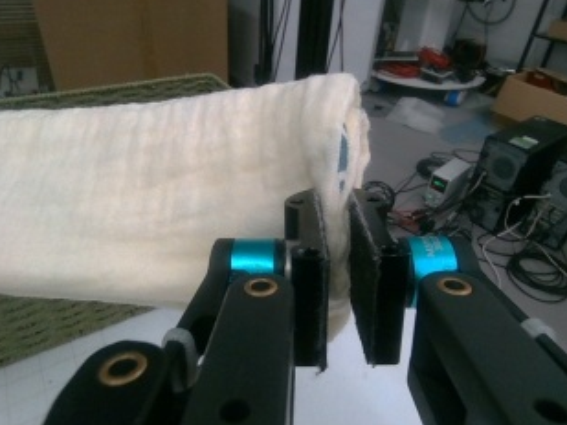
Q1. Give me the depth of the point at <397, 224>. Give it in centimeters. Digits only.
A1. 156

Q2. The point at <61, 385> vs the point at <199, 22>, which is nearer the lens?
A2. point at <61, 385>

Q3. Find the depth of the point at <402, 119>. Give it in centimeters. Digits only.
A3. 243

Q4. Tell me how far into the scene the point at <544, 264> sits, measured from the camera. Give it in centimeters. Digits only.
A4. 143

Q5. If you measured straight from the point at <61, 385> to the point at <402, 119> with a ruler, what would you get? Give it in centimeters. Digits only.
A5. 241

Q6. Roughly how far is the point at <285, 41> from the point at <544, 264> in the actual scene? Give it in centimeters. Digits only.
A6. 127

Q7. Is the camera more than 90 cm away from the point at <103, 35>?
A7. Yes

